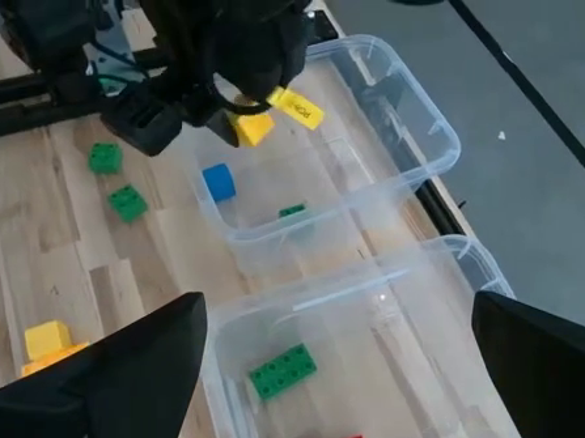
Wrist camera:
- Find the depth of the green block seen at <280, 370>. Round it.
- 0.43 metres.
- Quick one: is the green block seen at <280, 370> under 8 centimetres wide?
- Yes.
